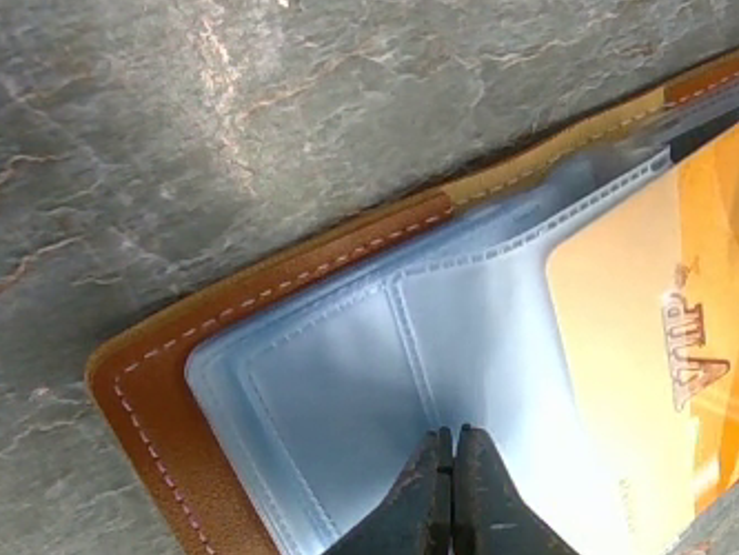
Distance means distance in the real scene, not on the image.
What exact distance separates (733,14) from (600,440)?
3.13 inches

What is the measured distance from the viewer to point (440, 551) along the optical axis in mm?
90

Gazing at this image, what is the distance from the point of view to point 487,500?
0.106 meters

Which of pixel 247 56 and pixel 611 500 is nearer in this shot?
pixel 247 56

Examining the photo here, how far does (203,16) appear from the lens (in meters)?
0.110

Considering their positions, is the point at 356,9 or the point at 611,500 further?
the point at 611,500

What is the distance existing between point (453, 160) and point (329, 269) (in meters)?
0.025

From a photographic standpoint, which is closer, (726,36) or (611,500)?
(726,36)

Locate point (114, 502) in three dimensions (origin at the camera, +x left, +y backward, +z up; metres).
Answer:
(0.038, -0.133, -0.034)

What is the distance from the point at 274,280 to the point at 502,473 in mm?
43

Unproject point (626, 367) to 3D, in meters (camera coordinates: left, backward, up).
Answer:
(-0.047, -0.155, -0.016)

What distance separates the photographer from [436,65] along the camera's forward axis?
12.6cm

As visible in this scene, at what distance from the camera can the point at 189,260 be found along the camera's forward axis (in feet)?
0.402

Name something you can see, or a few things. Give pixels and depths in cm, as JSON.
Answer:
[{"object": "orange card", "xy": [684, 338], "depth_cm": 15.8}]

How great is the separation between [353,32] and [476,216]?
0.033 metres

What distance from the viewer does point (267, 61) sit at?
0.116 m

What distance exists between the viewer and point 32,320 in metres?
0.117

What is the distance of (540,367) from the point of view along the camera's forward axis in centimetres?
14.7
